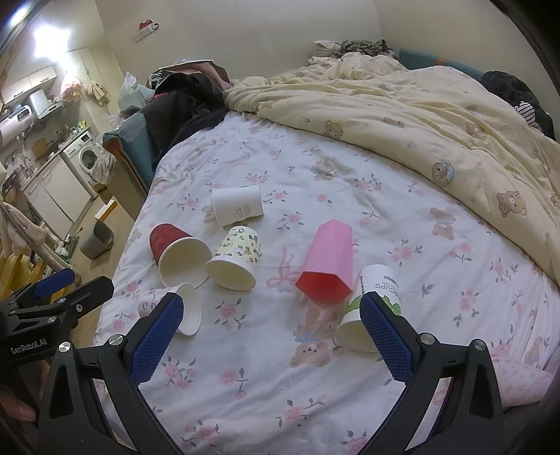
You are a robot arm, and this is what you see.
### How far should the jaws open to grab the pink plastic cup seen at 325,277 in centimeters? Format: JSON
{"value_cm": 5.7}

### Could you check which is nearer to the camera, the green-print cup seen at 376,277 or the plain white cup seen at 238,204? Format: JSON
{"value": "green-print cup"}

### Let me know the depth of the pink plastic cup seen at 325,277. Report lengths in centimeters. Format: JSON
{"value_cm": 22.4}

